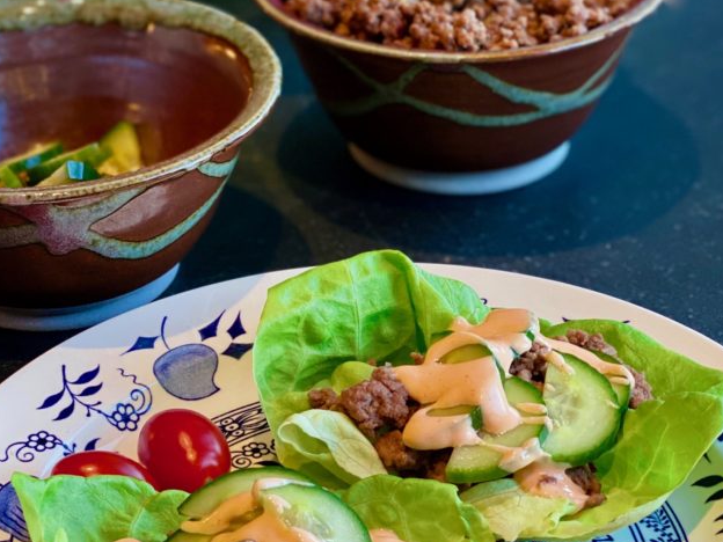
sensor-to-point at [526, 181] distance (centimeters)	74
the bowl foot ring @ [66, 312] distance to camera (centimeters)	66
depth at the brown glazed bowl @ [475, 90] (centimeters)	69
